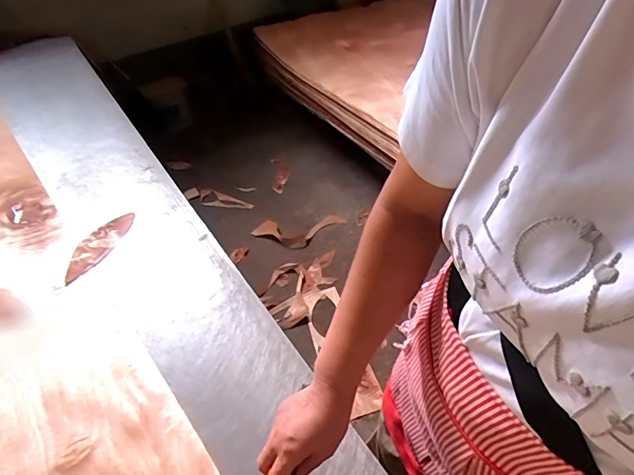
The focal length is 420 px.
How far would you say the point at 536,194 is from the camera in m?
0.21

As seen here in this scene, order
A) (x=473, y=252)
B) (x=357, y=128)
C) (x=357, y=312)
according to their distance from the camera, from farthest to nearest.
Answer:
(x=357, y=128) > (x=357, y=312) > (x=473, y=252)

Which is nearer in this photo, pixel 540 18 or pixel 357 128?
pixel 540 18

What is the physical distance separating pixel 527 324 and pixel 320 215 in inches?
72.91

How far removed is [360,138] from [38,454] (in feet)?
4.80

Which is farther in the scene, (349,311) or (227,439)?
(227,439)

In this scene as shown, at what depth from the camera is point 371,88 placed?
1.78m

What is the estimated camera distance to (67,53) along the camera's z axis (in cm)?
224.4

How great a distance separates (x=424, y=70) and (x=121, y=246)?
28.01 inches

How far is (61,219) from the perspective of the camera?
925mm

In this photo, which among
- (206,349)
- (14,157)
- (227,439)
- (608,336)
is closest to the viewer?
(608,336)

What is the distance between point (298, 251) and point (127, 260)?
109.3 centimetres

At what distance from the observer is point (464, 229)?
0.891 ft

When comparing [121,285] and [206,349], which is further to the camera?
[121,285]

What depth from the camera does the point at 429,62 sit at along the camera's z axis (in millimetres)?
288

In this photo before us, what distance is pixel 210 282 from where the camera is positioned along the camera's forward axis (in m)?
0.74

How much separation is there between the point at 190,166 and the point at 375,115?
1.51 m

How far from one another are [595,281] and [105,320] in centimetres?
68.5

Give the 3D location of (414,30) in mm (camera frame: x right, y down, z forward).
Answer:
(472, -1000, 2018)

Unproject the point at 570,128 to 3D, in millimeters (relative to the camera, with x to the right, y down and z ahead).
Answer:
(122, -52, 199)

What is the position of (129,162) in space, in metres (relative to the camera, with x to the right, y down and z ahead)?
(-0.494, -0.198, 1.107)

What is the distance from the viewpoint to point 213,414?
1.812 ft

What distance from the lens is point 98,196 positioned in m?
0.95
